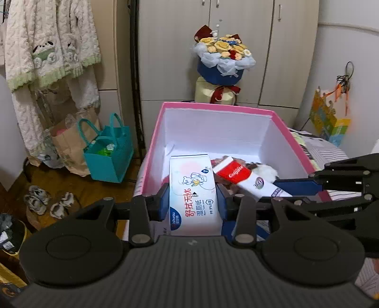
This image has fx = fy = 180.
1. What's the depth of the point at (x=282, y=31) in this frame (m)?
About 0.750 m.
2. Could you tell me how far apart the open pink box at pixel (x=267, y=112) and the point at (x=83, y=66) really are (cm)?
About 92.8 cm.
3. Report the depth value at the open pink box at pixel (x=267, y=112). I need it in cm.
About 30.1 cm.
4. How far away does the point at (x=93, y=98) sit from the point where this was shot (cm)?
About 96.0 cm.
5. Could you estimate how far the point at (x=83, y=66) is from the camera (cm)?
About 75.8 cm.
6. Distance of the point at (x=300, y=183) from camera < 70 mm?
No.
